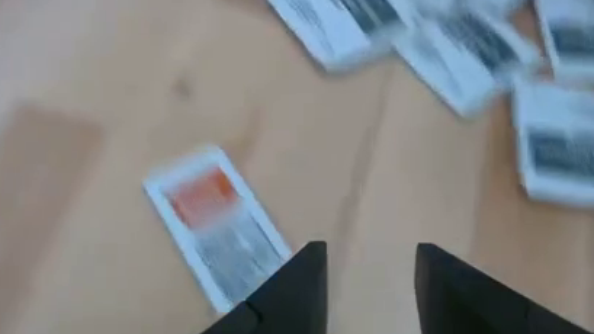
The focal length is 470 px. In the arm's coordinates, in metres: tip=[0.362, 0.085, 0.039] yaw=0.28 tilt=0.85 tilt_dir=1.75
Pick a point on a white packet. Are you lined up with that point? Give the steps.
White packet: pixel (218, 224)
Going straight down, the gripper lands at: (341, 310)
Error right in the image ≈ -0.043 m
Error up in the image ≈ 0.028 m
Image right, in the arm's axes = (cos(yaw), sin(yaw)) = (cos(0.28), sin(0.28)) = (0.961, 0.276)
Image up, in the arm's axes = (-sin(yaw), cos(yaw)) = (-0.276, 0.961)
Move = error right · image right + error up · image up = -0.043 · (0.961, 0.276) + 0.028 · (-0.276, 0.961) = (-0.049, 0.015) m
Goal = tip + move = (0.362, 0.085) + (-0.049, 0.015) = (0.313, 0.100) m
Length of the move = √((-0.049)² + 0.015²) = 0.051 m
Lined up (within 0.02 m)? 0.051 ≥ 0.02, so no
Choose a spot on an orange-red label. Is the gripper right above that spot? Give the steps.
Orange-red label: pixel (202, 199)
Going straight down, the gripper lands at: (341, 310)
Error right in the image ≈ -0.050 m
Error up in the image ≈ 0.037 m
Image right, in the arm's axes = (cos(yaw), sin(yaw)) = (cos(0.28), sin(0.28)) = (0.961, 0.276)
Image up, in the arm's axes = (-sin(yaw), cos(yaw)) = (-0.276, 0.961)
Move = error right · image right + error up · image up = -0.050 · (0.961, 0.276) + 0.037 · (-0.276, 0.961) = (-0.058, 0.022) m
Goal = tip + move = (0.362, 0.085) + (-0.058, 0.022) = (0.304, 0.107) m
Length of the move = √((-0.058)² + 0.022²) = 0.062 m
Lined up (within 0.02 m)? 0.062 ≥ 0.02, so no
